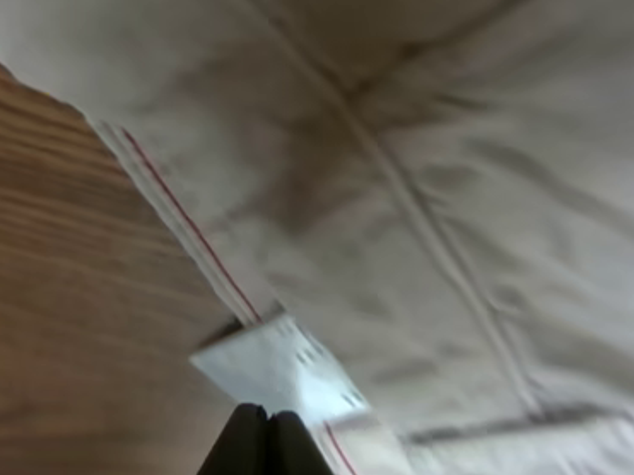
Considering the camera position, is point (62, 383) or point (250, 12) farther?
point (62, 383)

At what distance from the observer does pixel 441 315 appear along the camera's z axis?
139 mm

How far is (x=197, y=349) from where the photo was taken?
0.156 metres

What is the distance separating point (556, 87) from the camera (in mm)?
111

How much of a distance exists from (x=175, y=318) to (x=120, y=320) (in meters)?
0.017

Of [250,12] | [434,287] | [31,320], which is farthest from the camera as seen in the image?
[31,320]

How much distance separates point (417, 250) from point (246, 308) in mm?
47

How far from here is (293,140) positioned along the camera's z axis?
0.122m

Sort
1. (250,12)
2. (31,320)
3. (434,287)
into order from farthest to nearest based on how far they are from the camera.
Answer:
(31,320) > (434,287) > (250,12)

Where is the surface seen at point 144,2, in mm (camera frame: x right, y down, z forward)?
(-35, -48, 110)

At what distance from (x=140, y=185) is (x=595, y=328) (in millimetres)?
114

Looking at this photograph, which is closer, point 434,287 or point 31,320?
point 434,287

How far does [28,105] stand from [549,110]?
11.3cm

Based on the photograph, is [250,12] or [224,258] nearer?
[250,12]

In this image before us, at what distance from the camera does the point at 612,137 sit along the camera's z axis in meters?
0.115

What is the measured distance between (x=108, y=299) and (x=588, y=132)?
12.3cm

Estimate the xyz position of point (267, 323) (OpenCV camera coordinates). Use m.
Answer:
(-0.013, 0.023, 0.148)

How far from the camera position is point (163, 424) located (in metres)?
0.174

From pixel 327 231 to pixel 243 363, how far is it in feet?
0.164

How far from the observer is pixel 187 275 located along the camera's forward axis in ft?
0.470

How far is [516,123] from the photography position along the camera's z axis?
0.379 feet

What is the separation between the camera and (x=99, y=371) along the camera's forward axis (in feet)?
0.542

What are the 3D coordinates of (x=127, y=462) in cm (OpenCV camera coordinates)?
(-6.6, 7.8, 18.6)
